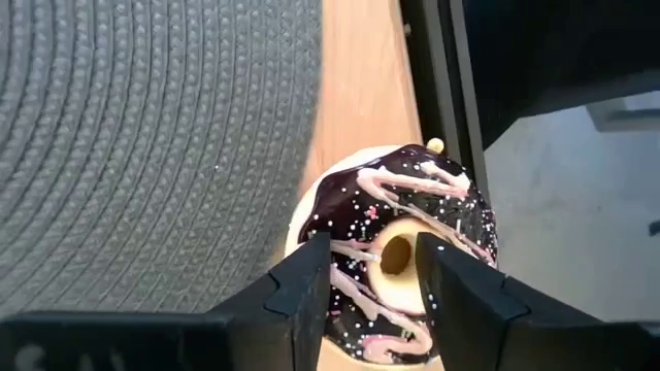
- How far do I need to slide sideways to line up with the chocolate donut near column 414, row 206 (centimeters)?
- right by 1.5 centimeters
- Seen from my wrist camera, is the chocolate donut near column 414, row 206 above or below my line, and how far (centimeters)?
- up by 1.4 centimeters
